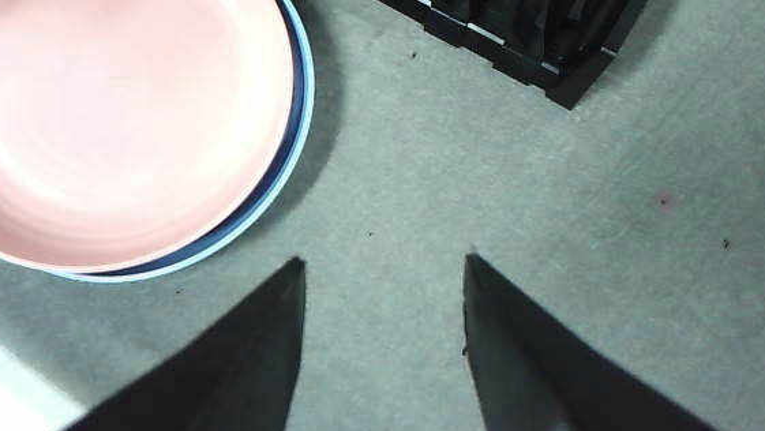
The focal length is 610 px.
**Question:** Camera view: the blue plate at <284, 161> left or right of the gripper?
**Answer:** Left

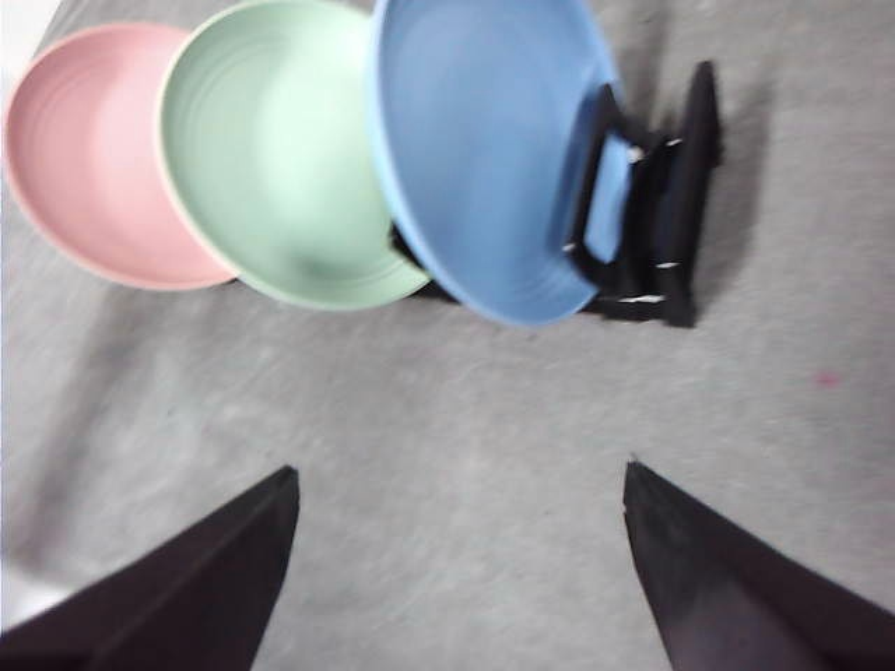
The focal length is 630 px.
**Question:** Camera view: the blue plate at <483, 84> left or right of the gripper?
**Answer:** Right

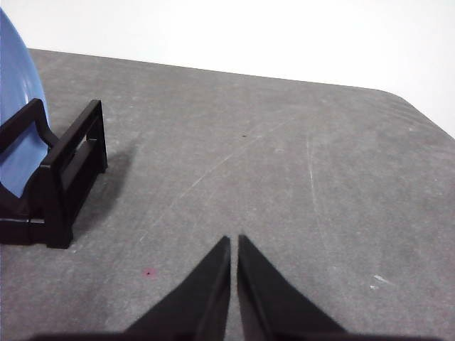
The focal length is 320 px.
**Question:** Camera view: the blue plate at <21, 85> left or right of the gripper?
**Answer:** Left

